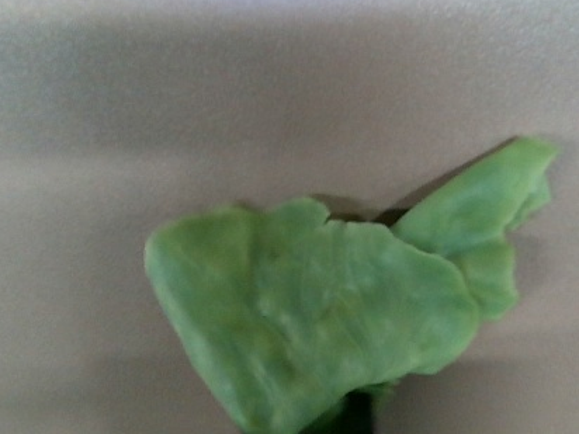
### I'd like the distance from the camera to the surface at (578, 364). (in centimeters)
14.0 cm

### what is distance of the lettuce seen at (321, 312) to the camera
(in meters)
0.123 m

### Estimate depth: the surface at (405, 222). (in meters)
0.124 m

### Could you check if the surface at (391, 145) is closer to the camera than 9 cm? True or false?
false

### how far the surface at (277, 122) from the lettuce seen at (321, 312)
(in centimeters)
4.6 cm

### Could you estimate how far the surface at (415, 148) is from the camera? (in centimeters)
12.7 cm

